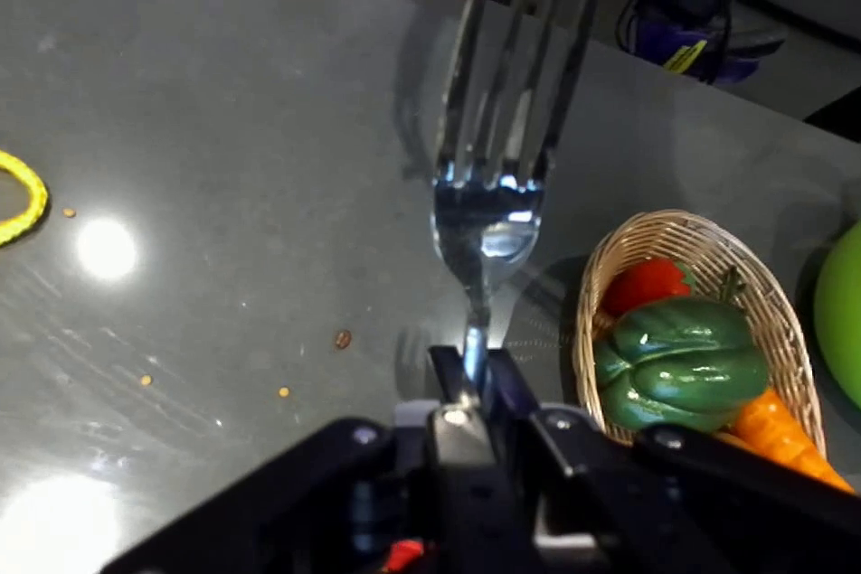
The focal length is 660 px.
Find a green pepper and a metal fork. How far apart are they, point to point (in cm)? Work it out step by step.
Green pepper: at (681, 367), depth ≈ 36.6 cm
Metal fork: at (487, 192), depth ≈ 14.8 cm
Gap across the image ≈ 16.0 cm
Depth gap = 36.6 - 14.8 = 21.8 cm
Total distance = √(gap across the image² + depth gap²) = √(16.0² + 21.8²) = 27.0 cm
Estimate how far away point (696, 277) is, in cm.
45.4
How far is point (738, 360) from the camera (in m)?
0.369
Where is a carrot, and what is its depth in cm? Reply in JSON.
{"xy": [770, 430], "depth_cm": 39.7}
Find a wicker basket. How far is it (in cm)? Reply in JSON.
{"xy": [673, 233], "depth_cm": 44.1}
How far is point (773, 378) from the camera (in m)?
0.433
